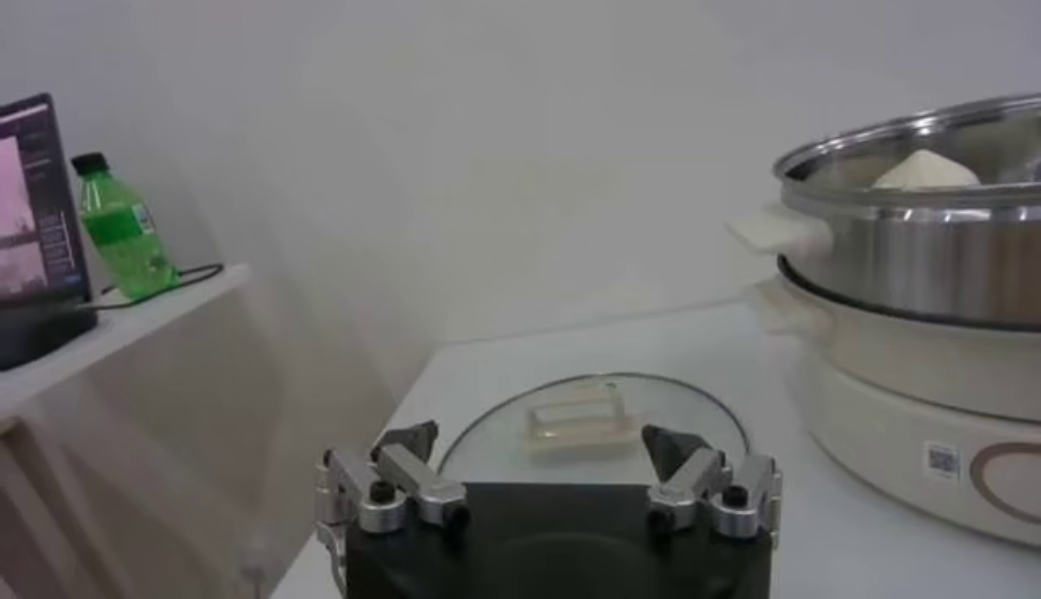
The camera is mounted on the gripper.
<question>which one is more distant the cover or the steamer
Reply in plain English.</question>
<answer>It would be the cover.</answer>
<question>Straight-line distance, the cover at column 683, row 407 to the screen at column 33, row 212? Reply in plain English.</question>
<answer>Just about 81.5 cm.</answer>
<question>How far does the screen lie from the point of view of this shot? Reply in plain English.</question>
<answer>Depth: 66.5 cm.</answer>
